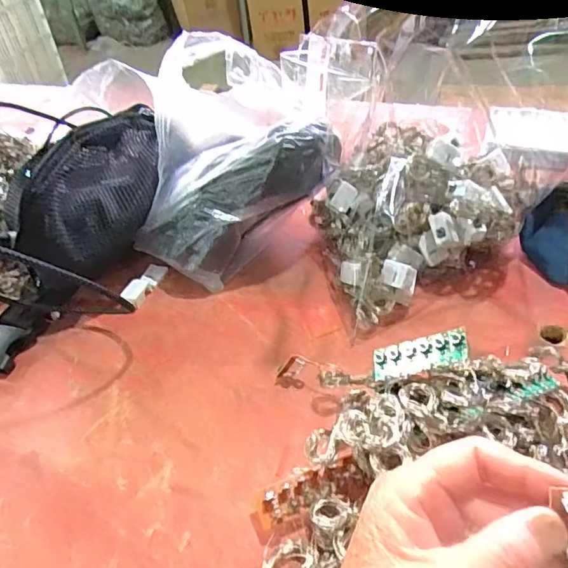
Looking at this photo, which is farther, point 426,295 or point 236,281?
point 236,281

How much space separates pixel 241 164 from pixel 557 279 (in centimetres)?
27.7

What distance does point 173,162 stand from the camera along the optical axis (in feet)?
1.437

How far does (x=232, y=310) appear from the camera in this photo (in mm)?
428

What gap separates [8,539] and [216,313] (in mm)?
211

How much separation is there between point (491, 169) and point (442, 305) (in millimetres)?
123

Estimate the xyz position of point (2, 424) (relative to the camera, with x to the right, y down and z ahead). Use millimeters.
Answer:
(-208, 104, 368)

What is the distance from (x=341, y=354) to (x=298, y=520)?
0.135 m

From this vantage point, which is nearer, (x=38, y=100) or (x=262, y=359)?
(x=262, y=359)

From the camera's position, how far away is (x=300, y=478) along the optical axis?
0.297 meters

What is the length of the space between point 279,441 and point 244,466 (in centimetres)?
2.8

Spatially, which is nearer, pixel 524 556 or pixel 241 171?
pixel 524 556

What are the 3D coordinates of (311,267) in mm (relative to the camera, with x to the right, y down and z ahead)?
(25, -16, 462)

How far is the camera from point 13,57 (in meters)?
2.107

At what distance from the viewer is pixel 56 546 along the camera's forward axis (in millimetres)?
297

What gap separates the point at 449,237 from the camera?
15.71 inches

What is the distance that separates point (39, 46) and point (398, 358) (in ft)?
8.164

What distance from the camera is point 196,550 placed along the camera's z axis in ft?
0.945

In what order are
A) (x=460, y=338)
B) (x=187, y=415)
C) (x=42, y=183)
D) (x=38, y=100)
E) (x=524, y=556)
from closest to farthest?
(x=524, y=556) < (x=460, y=338) < (x=187, y=415) < (x=42, y=183) < (x=38, y=100)

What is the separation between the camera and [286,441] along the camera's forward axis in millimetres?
332

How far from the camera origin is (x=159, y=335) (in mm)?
420

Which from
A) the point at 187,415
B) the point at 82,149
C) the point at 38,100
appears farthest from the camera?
the point at 38,100

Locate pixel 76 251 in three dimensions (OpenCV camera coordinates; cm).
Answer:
(-17.2, -2.7, 41.5)
